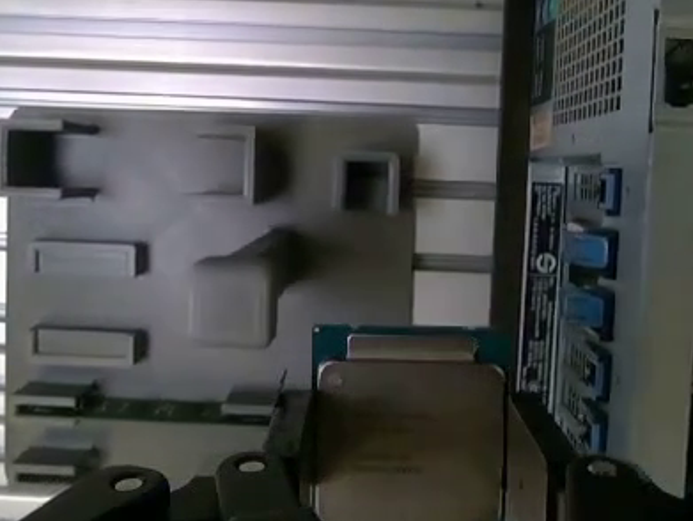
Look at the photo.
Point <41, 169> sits 36.7 cm from the camera.
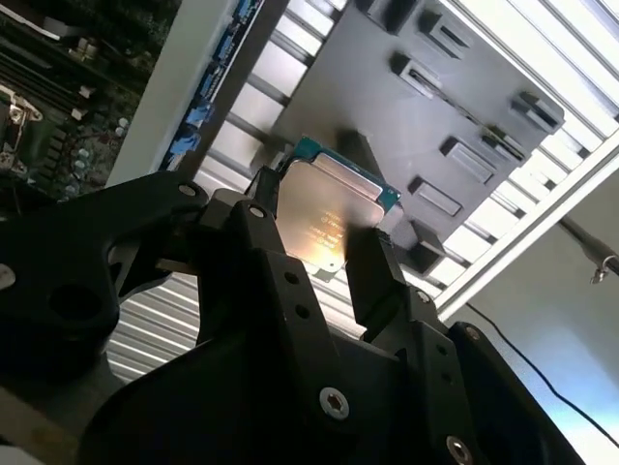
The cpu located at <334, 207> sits 13.8 cm from the camera.
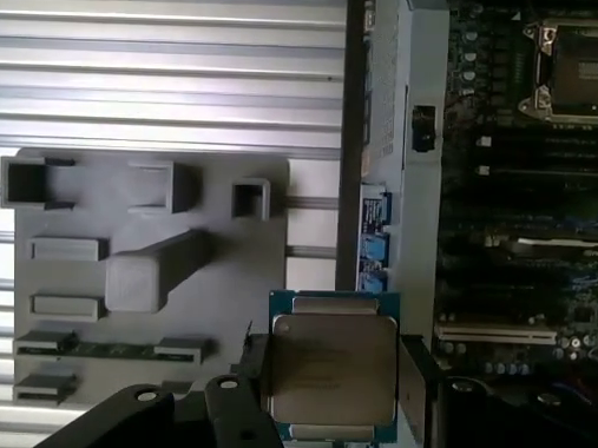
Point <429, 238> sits 20.0 cm from the camera.
